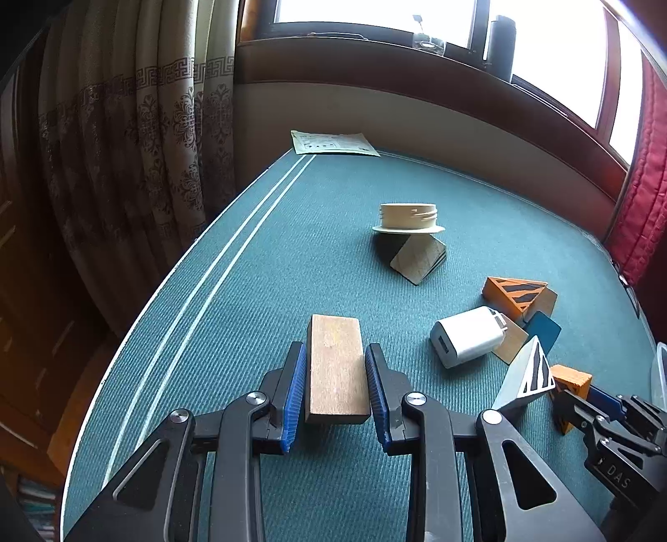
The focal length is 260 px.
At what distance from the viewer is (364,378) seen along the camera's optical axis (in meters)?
0.110

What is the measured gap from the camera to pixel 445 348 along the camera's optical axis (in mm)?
144

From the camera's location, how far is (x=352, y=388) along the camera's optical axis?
104mm

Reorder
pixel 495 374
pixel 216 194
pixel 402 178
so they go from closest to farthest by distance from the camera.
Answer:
pixel 495 374
pixel 402 178
pixel 216 194

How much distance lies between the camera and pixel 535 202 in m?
0.425

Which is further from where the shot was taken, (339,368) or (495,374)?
(495,374)

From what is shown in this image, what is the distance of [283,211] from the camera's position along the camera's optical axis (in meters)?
0.247

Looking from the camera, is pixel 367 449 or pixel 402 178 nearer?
pixel 367 449

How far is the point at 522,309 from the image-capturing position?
0.155 meters

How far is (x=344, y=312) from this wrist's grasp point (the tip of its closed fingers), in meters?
0.044

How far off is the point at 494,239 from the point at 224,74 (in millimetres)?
605

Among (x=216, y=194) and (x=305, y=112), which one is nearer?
(x=305, y=112)

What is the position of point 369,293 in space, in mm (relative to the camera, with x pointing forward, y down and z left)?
(185, 8, -26)

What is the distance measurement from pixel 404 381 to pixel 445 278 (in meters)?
0.142

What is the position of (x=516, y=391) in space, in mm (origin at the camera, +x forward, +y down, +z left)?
(110, 62, -105)

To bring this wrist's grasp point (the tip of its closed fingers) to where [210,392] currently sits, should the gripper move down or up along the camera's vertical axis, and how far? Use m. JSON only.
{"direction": "down", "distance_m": 0.025}

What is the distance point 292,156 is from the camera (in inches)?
14.07

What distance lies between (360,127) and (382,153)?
0.103 metres

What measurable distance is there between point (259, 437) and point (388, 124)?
0.559m

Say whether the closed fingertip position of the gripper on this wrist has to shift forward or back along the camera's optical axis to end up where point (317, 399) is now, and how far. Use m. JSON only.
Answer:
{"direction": "back", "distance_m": 0.035}

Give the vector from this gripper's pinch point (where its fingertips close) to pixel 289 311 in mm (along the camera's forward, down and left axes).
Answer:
(35, -16, 28)

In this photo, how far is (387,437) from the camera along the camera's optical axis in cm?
6.6

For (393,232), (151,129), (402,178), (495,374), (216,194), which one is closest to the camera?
(495,374)

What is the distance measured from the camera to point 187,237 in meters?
0.566

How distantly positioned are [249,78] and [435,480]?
672 mm

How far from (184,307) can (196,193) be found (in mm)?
462

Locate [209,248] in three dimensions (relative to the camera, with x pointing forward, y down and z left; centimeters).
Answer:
(19.7, -2.9, 10.4)
